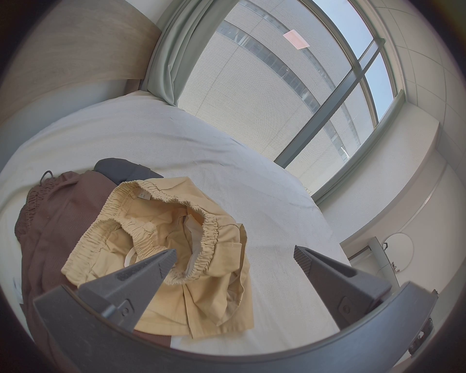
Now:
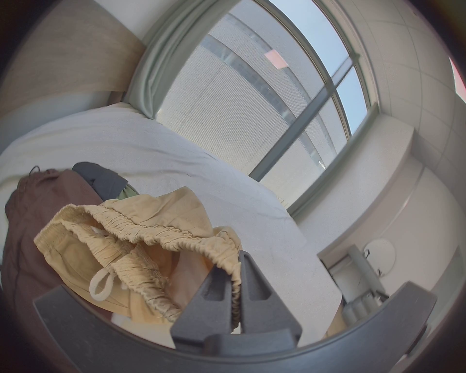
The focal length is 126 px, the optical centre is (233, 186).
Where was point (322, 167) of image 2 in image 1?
[345, 154]
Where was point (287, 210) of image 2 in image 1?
[312, 198]
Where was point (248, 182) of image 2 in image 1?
[276, 169]
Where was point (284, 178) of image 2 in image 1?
[309, 165]
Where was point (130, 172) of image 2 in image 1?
[163, 165]
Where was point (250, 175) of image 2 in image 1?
[275, 161]
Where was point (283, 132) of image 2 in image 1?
[308, 118]
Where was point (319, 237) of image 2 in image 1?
[342, 228]
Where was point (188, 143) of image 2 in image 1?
[213, 129]
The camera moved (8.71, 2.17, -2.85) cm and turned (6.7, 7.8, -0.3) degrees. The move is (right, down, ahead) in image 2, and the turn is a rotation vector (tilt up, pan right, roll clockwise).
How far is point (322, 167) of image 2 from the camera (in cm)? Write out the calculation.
Same point in image 1: (345, 154)
Lens distortion: too large to triangulate
Depth: about 186.9 cm
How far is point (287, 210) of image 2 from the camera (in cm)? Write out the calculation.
Same point in image 1: (312, 198)
Lens distortion: too large to triangulate
Depth: about 203.6 cm
